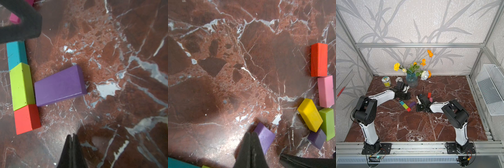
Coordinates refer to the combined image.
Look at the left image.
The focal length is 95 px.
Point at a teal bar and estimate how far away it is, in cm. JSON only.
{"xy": [16, 54], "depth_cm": 14.5}
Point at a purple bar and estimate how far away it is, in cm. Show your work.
Location: (60, 85)
Endpoints: (55, 73), (62, 100)
Size in the image = √((62 − 55)² + (100 − 73)²) = 28 px
Real size ≈ 2.9 cm
Distance from the camera = focal length × real size ÷ size in the image = 95 × 2.9 ÷ 28 = 9.8 cm
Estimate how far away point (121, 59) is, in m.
0.09
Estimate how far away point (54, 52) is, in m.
0.13
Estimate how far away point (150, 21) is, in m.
0.08
